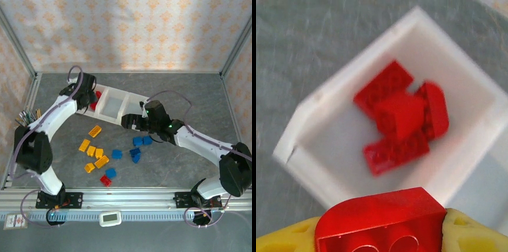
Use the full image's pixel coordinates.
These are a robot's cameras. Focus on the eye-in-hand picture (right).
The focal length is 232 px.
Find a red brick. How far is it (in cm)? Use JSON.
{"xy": [378, 226], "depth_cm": 7.6}
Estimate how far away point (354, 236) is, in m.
0.07
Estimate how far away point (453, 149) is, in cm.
19.0
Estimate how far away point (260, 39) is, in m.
0.25
